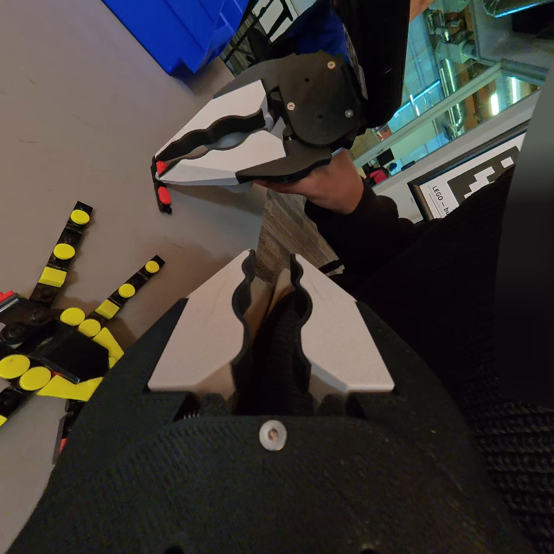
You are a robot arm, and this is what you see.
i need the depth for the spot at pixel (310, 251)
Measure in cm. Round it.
Around 235 centimeters.
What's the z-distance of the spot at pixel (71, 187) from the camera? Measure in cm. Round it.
The depth is 14 centimeters.
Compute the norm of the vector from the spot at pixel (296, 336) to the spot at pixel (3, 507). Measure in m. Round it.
approx 0.12 meters
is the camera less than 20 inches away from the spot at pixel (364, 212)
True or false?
True
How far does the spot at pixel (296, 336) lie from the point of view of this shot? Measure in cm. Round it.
The camera is 8 centimeters from the spot at pixel (296, 336).
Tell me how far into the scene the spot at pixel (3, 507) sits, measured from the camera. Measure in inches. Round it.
Depth: 3 inches.
